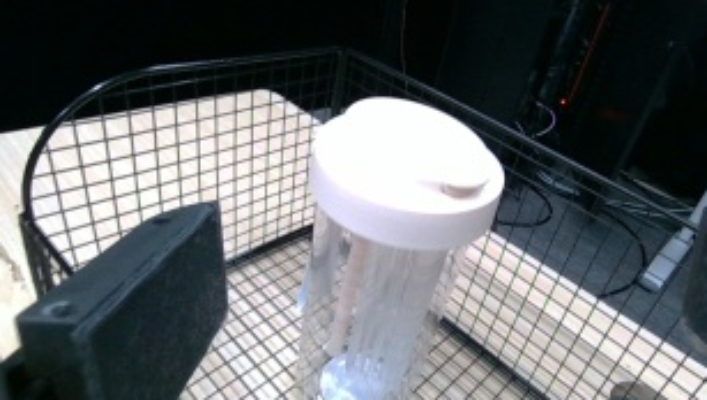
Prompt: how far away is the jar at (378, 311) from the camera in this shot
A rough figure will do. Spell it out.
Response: two hundred thirty millimetres

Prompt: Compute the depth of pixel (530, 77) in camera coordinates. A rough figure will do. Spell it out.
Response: one thousand five hundred six millimetres

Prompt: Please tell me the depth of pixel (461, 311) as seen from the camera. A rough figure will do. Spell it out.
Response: three hundred eighty-two millimetres

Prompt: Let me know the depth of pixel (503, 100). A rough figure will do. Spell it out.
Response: one thousand five hundred seventy-three millimetres

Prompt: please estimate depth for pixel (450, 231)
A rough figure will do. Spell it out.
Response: one hundred ninety-three millimetres

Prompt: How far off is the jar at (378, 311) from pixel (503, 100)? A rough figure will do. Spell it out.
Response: one thousand four hundred seventy-three millimetres

